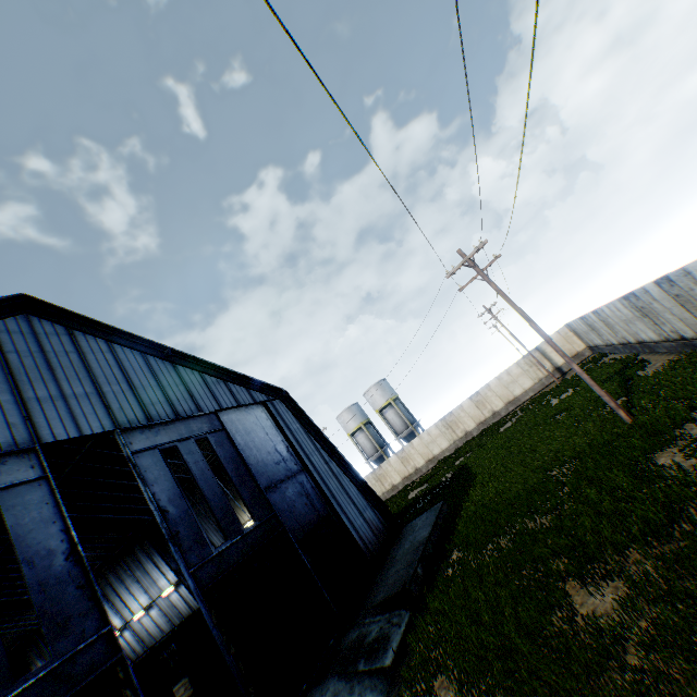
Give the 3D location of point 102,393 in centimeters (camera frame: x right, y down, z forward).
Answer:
(-933, 172, 1323)

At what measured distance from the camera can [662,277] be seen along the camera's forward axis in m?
12.9

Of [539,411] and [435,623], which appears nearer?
[435,623]

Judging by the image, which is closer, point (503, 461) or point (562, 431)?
point (562, 431)

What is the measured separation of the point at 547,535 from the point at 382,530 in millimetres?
11634

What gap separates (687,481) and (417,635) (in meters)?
8.47

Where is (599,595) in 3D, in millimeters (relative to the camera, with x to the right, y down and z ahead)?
(5231, 5140, 7262)

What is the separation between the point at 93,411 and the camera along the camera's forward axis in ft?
41.0

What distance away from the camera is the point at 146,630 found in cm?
2906

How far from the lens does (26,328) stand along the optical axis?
12.8m

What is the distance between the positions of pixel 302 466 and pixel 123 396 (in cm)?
927

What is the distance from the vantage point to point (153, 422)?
13.9 m

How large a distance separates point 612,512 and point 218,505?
12.7 meters

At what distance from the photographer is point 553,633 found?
7.35 meters

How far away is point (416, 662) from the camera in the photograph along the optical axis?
943cm

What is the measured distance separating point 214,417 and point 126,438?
415 cm

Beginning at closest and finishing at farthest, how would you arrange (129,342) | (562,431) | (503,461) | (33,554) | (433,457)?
(33,554)
(129,342)
(562,431)
(503,461)
(433,457)

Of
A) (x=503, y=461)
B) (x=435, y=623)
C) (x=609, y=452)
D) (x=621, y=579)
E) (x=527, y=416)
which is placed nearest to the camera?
(x=621, y=579)

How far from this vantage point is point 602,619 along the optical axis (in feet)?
20.7

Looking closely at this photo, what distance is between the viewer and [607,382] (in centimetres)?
1889

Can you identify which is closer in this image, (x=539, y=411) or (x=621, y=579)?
(x=621, y=579)

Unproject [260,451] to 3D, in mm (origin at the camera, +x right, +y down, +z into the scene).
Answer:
(-4347, 5103, 17281)

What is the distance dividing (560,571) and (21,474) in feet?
47.2
